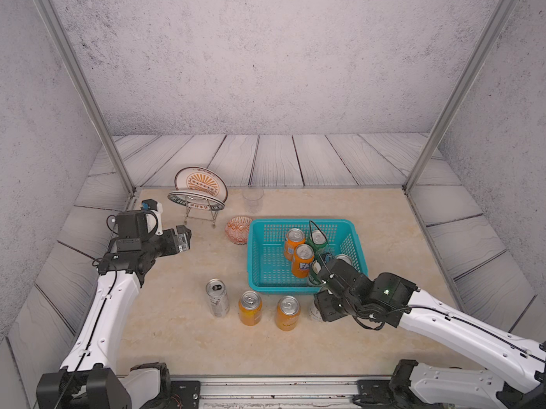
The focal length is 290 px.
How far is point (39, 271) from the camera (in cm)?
74.4
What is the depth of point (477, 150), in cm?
89.1
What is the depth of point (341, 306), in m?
0.63
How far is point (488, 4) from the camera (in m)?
0.78
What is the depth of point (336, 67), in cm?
90.1
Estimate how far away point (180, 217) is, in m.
1.13
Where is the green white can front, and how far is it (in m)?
(313, 279), 0.866 m
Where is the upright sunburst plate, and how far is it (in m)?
(196, 179), 1.055 m
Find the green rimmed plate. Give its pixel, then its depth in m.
(190, 198), 1.026 m
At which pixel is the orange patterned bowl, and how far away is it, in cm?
(236, 228), 107.7 cm
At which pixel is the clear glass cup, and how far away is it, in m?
(253, 203), 1.155 m
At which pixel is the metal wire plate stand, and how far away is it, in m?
(206, 209), 1.109 m
